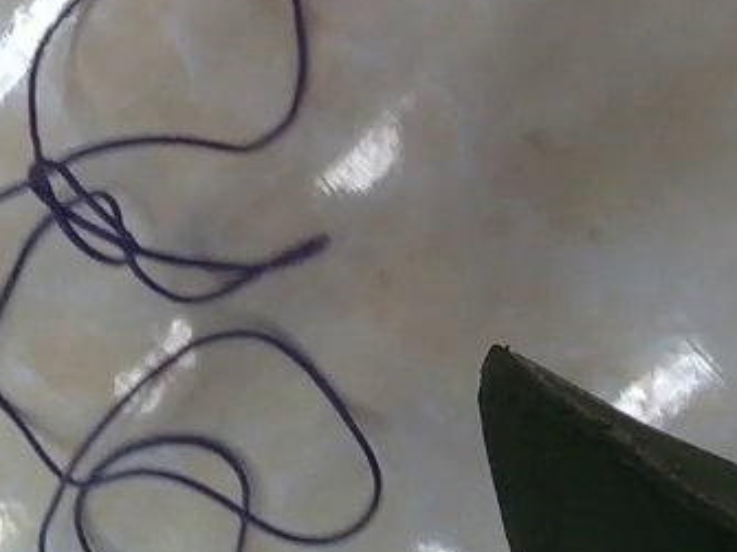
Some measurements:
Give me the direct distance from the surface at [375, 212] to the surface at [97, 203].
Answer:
It comes to 66 mm.
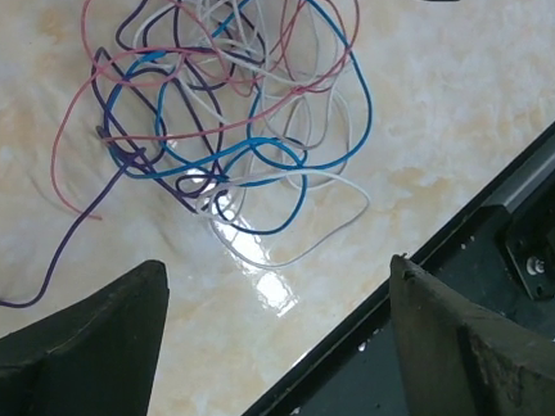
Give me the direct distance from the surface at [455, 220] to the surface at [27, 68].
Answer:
It comes to 266 mm.
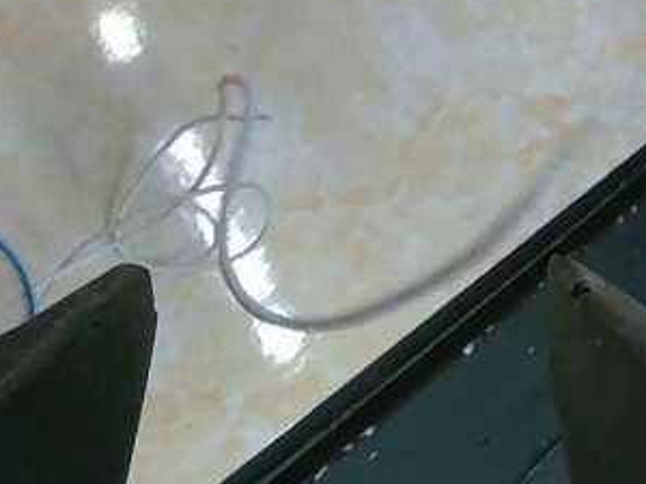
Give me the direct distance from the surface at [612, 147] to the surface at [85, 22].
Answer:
It comes to 238 mm.
